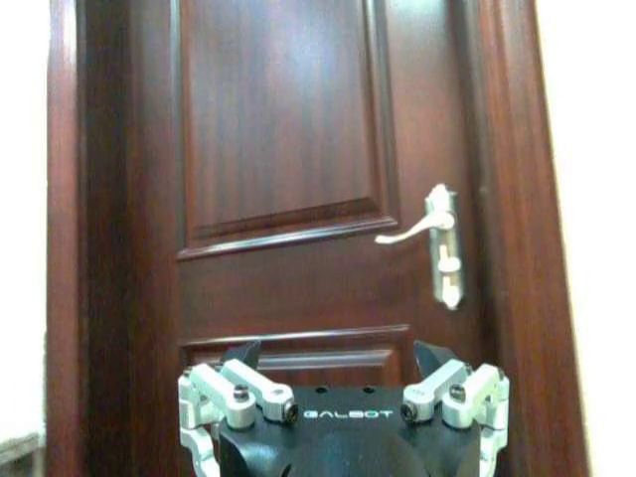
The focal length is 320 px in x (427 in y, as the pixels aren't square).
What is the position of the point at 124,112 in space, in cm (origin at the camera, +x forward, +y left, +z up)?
(70.3, 43.5, 21.7)

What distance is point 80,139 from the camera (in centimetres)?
61.0

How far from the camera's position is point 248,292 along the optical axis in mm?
612

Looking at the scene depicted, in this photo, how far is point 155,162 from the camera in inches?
27.30

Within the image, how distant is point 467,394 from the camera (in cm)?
13.1

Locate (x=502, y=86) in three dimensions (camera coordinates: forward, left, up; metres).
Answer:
(0.407, -0.227, 0.150)

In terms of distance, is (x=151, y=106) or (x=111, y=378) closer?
(x=111, y=378)

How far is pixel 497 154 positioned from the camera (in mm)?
409

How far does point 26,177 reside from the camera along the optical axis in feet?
2.187

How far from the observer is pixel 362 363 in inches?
21.43

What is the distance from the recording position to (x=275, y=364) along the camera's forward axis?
589mm

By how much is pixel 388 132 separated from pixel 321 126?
121 millimetres

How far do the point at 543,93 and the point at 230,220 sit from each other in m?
0.520

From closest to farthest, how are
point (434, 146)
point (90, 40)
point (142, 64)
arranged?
1. point (434, 146)
2. point (90, 40)
3. point (142, 64)

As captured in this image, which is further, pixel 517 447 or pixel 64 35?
pixel 64 35

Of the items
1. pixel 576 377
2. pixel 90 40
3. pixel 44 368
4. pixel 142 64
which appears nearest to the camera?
pixel 576 377

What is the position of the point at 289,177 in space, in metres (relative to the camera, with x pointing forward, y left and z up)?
(0.603, 0.062, 0.094)

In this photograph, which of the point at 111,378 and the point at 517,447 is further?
the point at 111,378

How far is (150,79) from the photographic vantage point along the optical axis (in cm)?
71.4

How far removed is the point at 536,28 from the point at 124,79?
0.769 m

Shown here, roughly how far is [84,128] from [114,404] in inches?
16.01

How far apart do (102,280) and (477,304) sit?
0.678 m

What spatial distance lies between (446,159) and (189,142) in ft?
1.657
